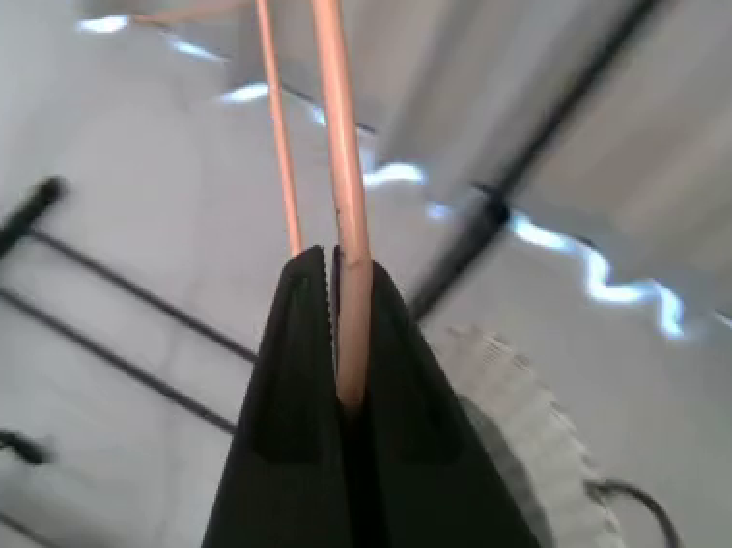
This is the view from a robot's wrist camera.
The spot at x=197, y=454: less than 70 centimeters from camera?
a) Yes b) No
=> b
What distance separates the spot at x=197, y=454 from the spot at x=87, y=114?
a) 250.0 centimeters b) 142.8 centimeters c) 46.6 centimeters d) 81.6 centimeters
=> d
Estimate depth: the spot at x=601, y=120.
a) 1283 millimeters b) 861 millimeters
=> a
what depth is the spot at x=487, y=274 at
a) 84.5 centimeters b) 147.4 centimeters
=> b
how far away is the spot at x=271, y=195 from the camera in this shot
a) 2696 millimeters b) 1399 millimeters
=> b
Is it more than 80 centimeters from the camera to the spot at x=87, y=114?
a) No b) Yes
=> b
